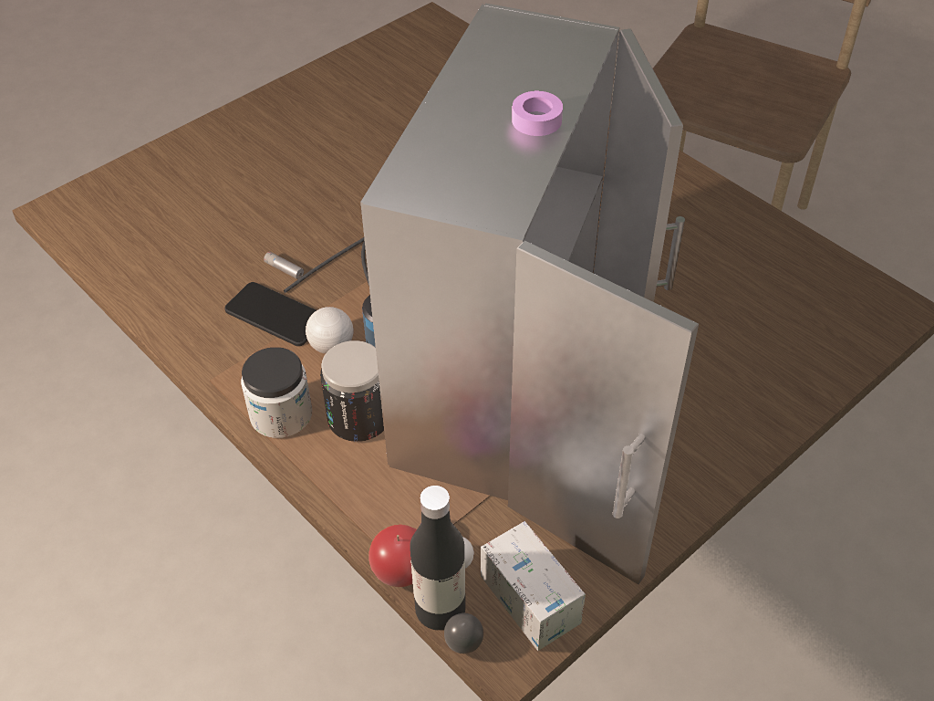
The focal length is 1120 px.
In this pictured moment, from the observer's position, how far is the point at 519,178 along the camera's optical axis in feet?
3.792

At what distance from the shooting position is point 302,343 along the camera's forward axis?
160.7 centimetres

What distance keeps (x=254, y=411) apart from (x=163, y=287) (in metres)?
0.338

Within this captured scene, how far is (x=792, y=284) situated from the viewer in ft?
5.540

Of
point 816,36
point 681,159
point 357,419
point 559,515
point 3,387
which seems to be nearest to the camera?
point 559,515

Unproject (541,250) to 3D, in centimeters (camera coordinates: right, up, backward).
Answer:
(7.2, 9.6, -108.5)

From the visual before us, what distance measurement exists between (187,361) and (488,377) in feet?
1.757

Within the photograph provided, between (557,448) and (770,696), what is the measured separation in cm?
119.1

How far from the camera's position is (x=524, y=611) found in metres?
1.275

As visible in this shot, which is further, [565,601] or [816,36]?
[816,36]

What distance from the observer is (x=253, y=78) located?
3.567 meters

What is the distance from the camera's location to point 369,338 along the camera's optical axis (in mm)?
1511

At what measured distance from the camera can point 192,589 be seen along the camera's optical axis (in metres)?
2.362

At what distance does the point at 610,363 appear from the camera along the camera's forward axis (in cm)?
111.2

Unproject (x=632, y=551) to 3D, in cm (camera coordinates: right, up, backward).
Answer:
(19.3, -23.4, -130.9)

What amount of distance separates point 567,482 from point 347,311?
505 mm

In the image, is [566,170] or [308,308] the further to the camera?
[308,308]
